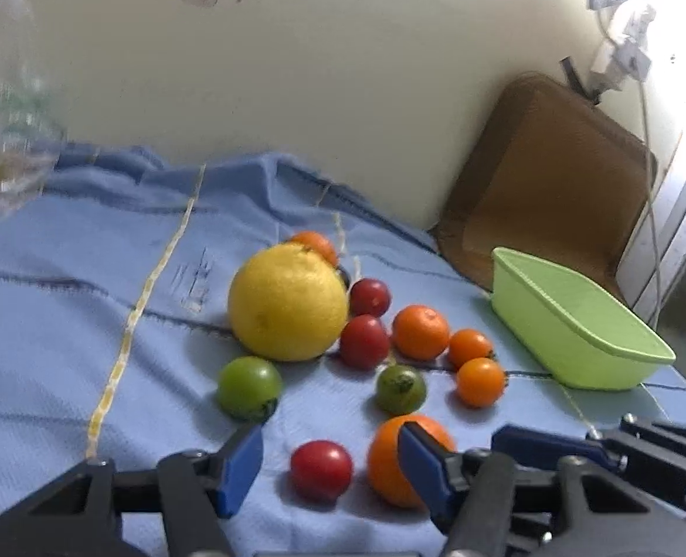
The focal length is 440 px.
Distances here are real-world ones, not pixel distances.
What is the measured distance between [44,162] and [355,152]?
0.34 meters

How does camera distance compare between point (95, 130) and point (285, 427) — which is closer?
point (285, 427)

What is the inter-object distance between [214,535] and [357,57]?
18.66 inches

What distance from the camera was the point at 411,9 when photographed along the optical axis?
0.42 m

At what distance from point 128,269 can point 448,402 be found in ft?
0.73

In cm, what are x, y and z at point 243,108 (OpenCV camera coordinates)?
(-10.6, -18.5, 43.8)

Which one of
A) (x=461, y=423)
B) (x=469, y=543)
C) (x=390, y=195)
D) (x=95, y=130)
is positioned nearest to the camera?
(x=469, y=543)

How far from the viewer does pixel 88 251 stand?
0.27 m

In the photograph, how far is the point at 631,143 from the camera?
540 mm

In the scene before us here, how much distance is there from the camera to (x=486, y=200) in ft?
1.78

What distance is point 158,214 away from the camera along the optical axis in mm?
360

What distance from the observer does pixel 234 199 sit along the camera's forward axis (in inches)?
16.97

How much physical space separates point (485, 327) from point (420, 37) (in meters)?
0.33

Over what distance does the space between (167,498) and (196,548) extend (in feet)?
0.06

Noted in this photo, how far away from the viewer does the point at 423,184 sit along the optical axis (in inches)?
21.07

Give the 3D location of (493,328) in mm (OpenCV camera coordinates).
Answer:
(136, 43, 375)

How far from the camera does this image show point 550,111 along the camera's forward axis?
19.15 inches

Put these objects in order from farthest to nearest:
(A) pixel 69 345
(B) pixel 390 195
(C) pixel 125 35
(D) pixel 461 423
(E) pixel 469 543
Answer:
(B) pixel 390 195, (C) pixel 125 35, (D) pixel 461 423, (A) pixel 69 345, (E) pixel 469 543

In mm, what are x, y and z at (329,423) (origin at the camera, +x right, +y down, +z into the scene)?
(-7, 71, 207)

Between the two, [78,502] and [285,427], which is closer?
[78,502]

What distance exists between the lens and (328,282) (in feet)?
0.75

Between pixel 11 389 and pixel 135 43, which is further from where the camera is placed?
pixel 135 43

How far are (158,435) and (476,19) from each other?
0.52 meters
